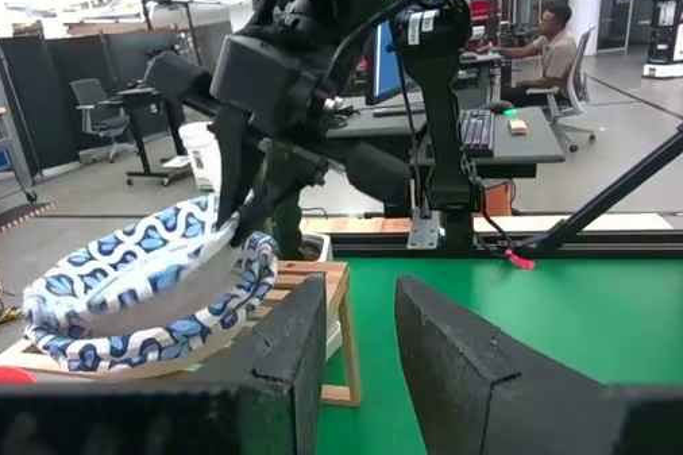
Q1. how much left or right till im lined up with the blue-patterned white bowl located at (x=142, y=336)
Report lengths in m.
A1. It comes to 0.115 m left.

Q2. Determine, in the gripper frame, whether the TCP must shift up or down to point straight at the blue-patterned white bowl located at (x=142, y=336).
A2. Move down.

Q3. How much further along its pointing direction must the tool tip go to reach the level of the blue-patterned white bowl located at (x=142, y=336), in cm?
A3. Still 11.9 cm.

